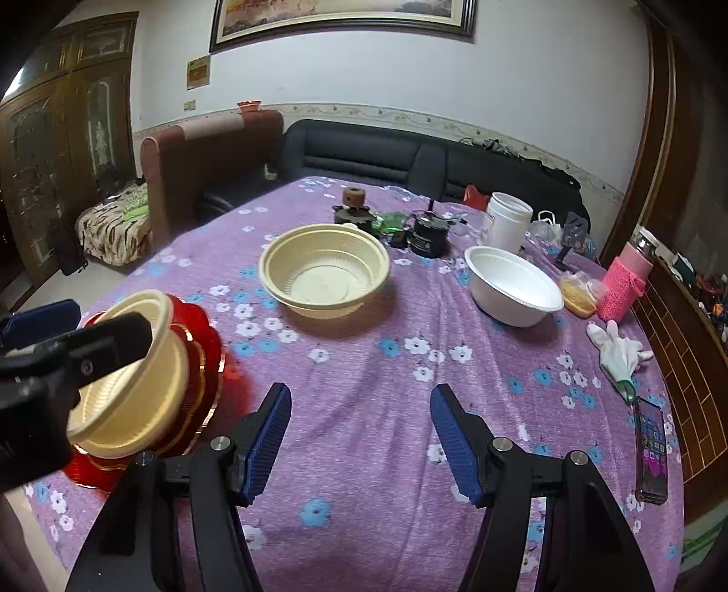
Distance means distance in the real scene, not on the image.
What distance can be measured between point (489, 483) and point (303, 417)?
0.597 feet

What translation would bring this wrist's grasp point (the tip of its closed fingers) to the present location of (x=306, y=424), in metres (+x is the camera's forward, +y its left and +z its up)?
(0.084, 0.044, -0.053)

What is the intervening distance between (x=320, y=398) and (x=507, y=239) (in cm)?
41.0

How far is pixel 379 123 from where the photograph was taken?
55.51 inches

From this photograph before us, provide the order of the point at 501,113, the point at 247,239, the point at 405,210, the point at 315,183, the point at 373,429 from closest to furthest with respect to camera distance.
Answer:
the point at 373,429, the point at 247,239, the point at 405,210, the point at 315,183, the point at 501,113

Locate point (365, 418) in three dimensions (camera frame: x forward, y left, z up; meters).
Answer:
(0.225, -0.005, -0.088)

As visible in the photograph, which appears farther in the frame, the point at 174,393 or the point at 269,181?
the point at 269,181

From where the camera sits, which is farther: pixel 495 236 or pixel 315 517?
pixel 495 236

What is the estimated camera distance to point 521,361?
11.28 inches

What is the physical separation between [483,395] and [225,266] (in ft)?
1.183

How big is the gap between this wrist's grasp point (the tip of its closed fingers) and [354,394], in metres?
0.116

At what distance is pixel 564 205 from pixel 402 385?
1533 mm

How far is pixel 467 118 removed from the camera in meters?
1.237

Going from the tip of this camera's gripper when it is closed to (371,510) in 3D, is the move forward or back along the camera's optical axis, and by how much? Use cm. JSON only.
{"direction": "forward", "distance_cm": 3.7}

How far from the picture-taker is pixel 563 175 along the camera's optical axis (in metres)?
1.127

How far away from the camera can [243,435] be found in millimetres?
79

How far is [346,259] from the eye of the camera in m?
0.368

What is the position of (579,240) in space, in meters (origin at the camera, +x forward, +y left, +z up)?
(0.441, -0.465, 0.156)

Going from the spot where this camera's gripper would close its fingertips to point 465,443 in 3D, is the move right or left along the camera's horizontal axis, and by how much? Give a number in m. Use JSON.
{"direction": "right", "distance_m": 0.034}

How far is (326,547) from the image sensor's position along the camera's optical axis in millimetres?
141

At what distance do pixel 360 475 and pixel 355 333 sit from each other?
14.8 centimetres

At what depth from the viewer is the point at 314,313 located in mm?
283

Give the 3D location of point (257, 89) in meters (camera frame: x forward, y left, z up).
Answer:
(1.429, 0.734, 1.624)

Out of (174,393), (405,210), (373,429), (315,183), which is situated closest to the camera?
(174,393)

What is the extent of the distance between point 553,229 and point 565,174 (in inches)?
20.42

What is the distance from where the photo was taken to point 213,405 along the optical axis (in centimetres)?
16.6
